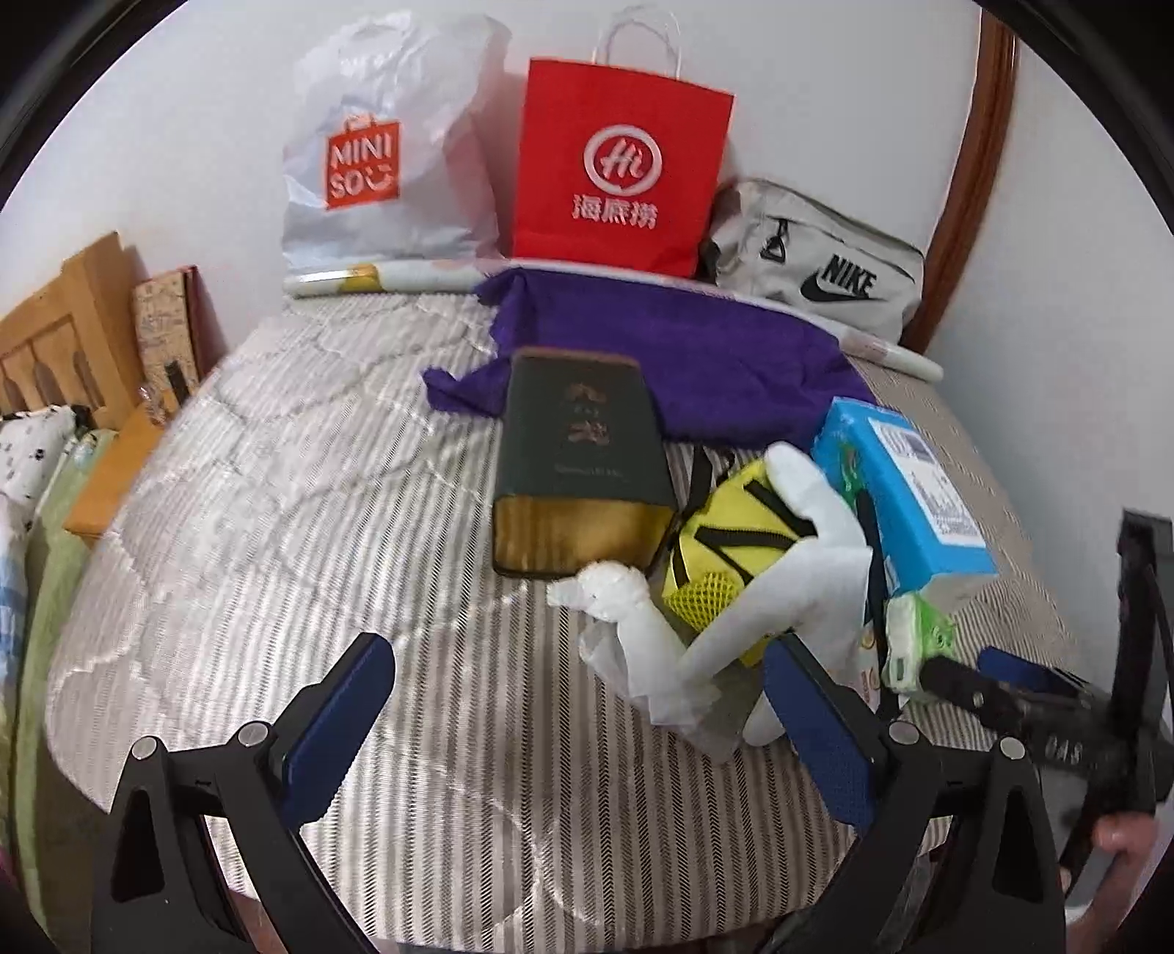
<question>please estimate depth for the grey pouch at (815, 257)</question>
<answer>The camera is 44.1 cm from the grey pouch at (815, 257).</answer>
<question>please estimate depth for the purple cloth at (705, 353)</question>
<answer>The camera is 39.1 cm from the purple cloth at (705, 353).</answer>
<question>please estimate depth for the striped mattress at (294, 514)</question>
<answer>The camera is 22.5 cm from the striped mattress at (294, 514).</answer>
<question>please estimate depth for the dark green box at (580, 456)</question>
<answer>The camera is 19.4 cm from the dark green box at (580, 456).</answer>
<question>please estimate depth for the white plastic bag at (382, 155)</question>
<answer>The camera is 30.7 cm from the white plastic bag at (382, 155).</answer>
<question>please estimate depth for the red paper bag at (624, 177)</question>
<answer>The camera is 39.8 cm from the red paper bag at (624, 177).</answer>
